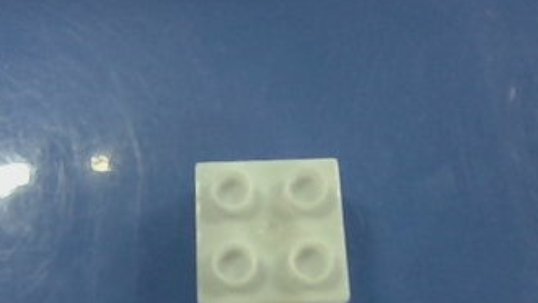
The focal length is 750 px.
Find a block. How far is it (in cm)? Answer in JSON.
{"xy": [268, 223], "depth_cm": 16.4}
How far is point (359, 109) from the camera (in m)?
0.196
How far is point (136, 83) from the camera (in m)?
0.199
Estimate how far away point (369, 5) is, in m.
0.207
